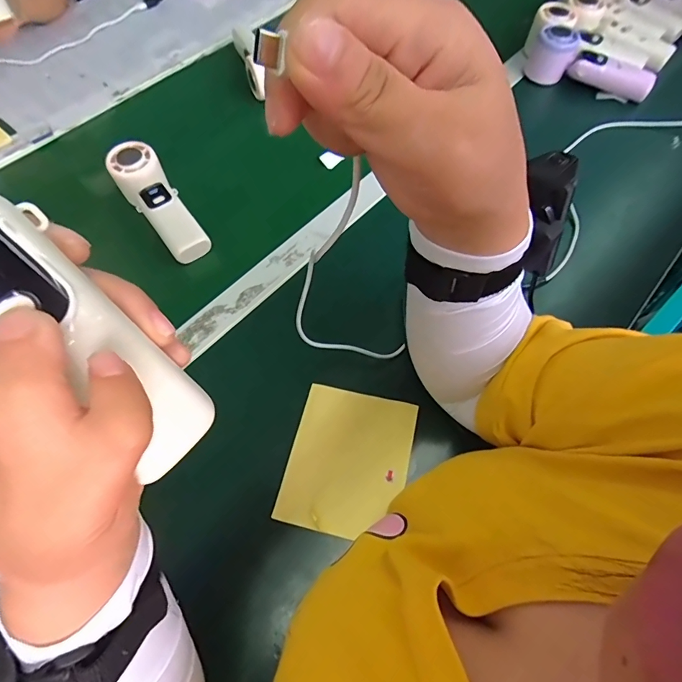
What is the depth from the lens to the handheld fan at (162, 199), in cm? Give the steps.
Edges: (119, 143), (194, 261)
Actual size across the line of sight ~ 16.3 cm
Apparent size = sqrt((194 - 119)**2 + (261 - 143)**2) = 140 px
Focal length ~ 410 px
Distance = focal length * actual size / apparent size = 410 * 16.3 / 140 = 47.7 cm
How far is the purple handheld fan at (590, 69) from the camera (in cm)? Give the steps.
Edges: (533, 45), (649, 94)
Actual size across the line of sight ~ 18.2 cm
Apparent size = sqrt((649 - 533)**2 + (94 - 45)**2) = 126 px
Distance = focal length * actual size / apparent size = 410 * 18.2 / 126 = 59.2 cm
